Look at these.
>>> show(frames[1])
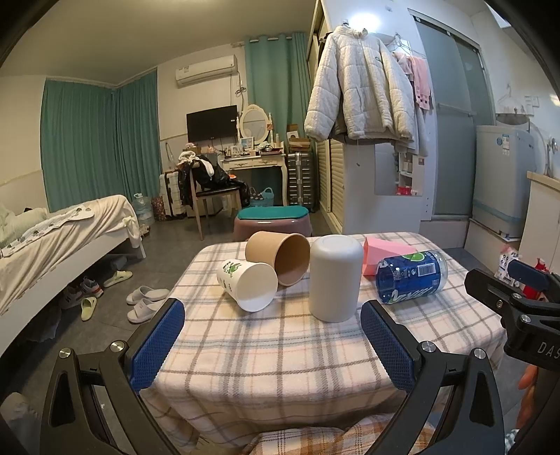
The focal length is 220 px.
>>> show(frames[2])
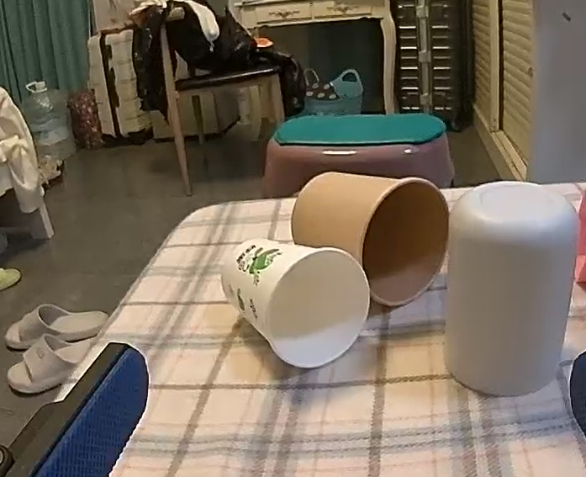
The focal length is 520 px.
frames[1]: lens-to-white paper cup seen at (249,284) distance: 28.7 centimetres
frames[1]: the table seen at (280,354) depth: 22.4 centimetres
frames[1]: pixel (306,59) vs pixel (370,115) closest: Pixel (370,115)
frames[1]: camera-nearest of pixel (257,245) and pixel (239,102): Pixel (257,245)
